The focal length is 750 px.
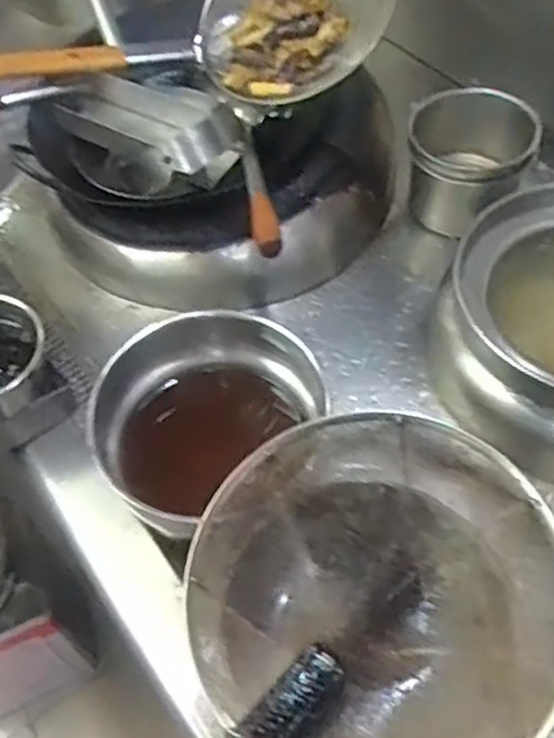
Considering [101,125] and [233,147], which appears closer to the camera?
[233,147]

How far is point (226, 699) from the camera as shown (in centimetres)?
58.2

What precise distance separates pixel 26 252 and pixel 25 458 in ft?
1.42

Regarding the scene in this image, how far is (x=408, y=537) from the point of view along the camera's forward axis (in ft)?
2.14

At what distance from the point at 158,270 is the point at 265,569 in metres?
0.56

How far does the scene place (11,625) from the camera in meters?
1.23

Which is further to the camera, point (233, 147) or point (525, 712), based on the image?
point (233, 147)

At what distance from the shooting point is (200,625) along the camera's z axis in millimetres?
604

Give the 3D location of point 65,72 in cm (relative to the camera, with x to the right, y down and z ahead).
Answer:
(-30.9, -43.3, 108.5)

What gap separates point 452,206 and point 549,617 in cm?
67.6

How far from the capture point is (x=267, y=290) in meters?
1.06

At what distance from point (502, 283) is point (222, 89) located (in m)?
0.49

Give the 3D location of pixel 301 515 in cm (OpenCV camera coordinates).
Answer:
(2.2, 12.9, 66.9)

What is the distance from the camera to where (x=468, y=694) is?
0.58m

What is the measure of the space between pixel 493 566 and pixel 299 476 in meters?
0.17

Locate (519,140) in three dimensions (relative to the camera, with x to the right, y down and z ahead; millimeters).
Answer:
(340, -321, 1058)

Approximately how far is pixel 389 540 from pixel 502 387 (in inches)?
13.32

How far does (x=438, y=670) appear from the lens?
60.0 cm

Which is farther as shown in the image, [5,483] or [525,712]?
[5,483]

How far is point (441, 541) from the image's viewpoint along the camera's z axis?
0.65 metres

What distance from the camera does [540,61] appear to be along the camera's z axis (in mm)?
1155

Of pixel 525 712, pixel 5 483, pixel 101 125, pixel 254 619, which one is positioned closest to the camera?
pixel 525 712

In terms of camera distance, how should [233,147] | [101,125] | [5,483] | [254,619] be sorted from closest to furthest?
[254,619], [5,483], [233,147], [101,125]
